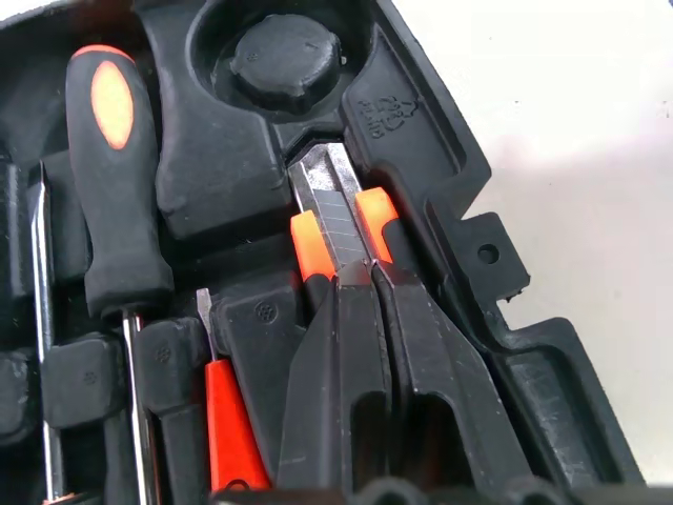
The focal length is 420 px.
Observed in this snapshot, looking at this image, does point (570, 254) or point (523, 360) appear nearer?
point (523, 360)

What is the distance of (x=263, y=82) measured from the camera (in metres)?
0.127

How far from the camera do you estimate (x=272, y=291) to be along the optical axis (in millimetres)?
100

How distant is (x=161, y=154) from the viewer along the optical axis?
117 mm

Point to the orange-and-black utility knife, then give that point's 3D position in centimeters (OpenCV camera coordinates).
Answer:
(333,225), at (0.0, -0.8, 10.9)

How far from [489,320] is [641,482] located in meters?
0.040

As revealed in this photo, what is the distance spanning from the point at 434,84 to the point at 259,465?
0.103 m

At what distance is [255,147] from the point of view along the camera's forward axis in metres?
0.115

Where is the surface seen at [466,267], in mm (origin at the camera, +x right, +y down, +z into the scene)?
(29, 3, 93)

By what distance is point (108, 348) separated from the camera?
3.88 inches

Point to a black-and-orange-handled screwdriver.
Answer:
[114, 199]

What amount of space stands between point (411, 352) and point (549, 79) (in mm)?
118

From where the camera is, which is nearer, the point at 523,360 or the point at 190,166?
the point at 523,360

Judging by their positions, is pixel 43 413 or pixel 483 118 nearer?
pixel 43 413

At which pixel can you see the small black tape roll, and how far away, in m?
(285, 54), 0.130 m

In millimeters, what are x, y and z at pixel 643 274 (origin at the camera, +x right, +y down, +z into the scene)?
(84, 5, 112)

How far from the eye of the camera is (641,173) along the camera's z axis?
12.2 cm

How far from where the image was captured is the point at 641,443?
0.099 metres

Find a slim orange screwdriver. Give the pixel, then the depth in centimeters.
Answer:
(226, 422), 9.2 centimeters

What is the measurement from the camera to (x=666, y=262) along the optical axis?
11.3 cm
